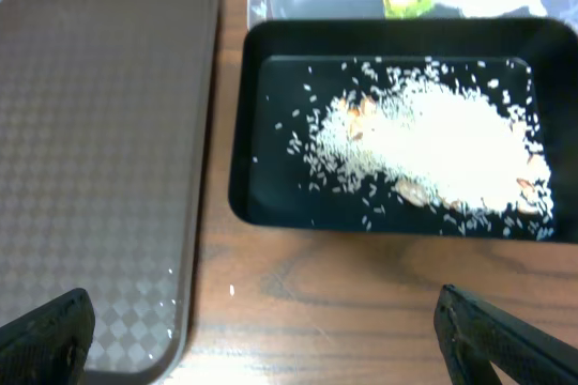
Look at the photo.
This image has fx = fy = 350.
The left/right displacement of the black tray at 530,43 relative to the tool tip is 23.6 cm to the right.
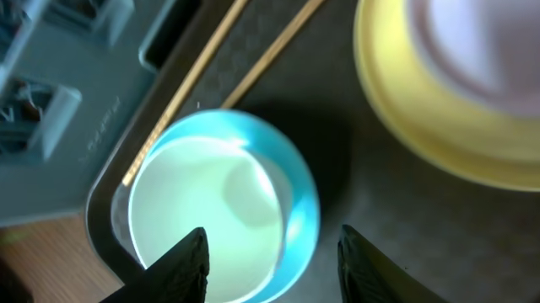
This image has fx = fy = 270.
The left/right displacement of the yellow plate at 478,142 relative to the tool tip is 12.7 cm to the right.
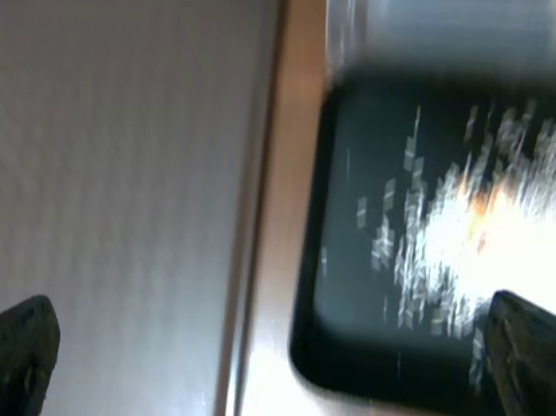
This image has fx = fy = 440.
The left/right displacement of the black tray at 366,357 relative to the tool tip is 6.4 cm to the right.
